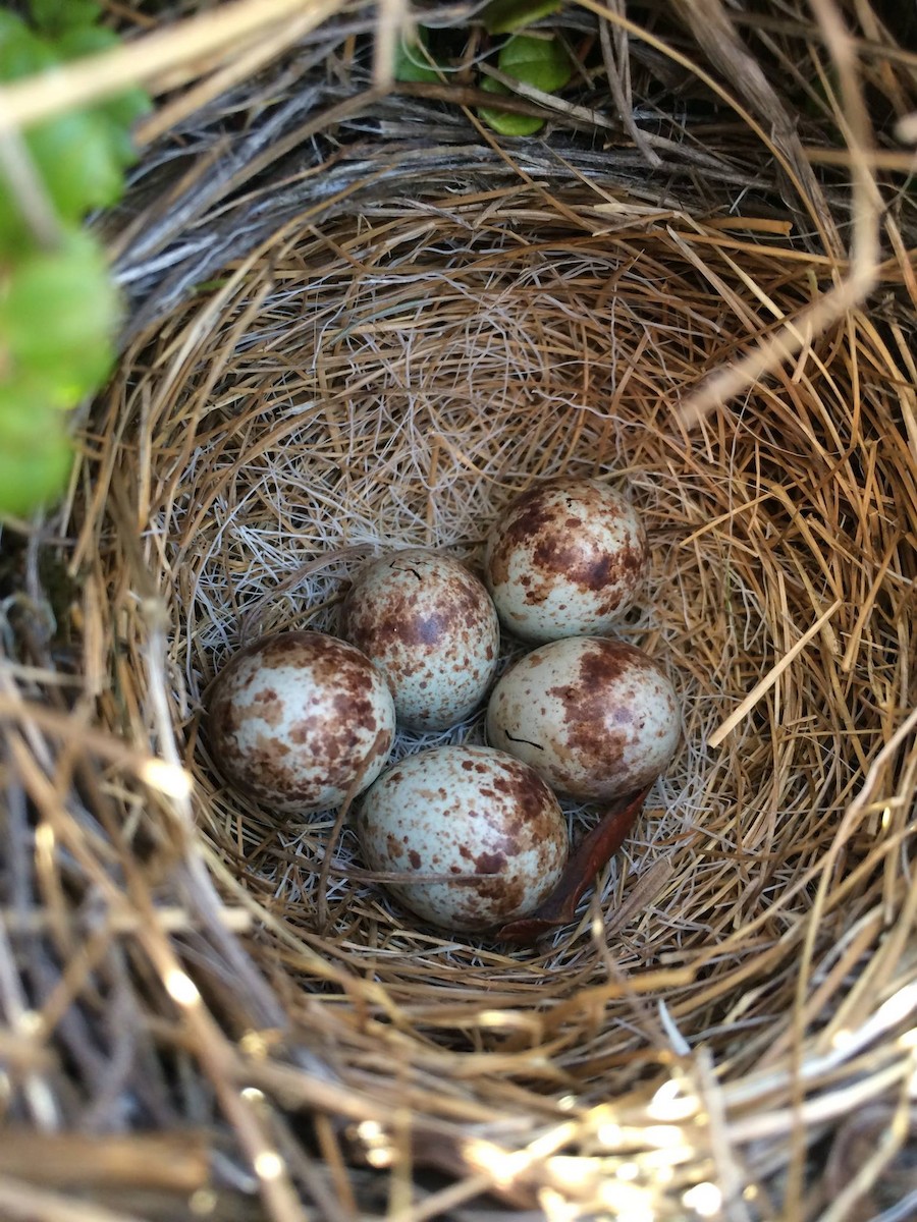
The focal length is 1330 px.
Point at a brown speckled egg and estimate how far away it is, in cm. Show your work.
Pixel: (465, 835)
Endpoints: (362, 798), (560, 872)
Size in the image = √((560 - 362)² + (872 - 798)²) = 211 px
Physical size ≈ 2.0 cm
Depth = focal length · physical size / size in the image = 1330 · 2.0 / 211 = 12.6 cm
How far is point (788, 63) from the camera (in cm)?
11.5
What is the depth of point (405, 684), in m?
0.133
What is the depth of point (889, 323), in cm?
12.4
